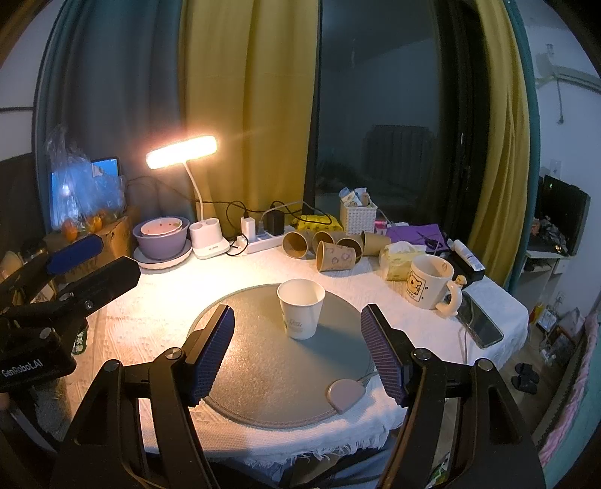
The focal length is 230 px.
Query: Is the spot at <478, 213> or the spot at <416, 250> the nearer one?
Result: spot at <416, 250>
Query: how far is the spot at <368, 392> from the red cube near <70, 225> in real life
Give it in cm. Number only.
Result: no red cube visible
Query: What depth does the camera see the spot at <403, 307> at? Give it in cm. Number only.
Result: 43.0
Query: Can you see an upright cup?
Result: yes
